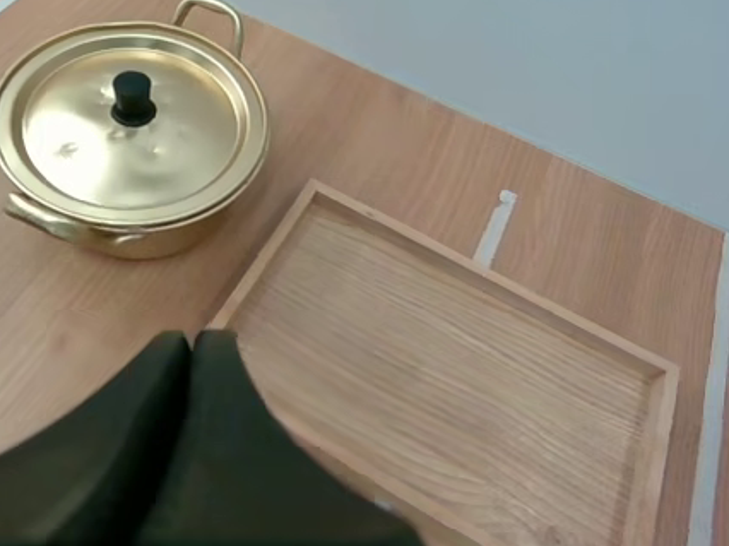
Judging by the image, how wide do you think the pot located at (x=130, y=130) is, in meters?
0.16 m.
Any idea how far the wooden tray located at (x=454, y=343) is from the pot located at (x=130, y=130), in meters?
0.24 m.
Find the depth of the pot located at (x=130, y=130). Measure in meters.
0.40 m.
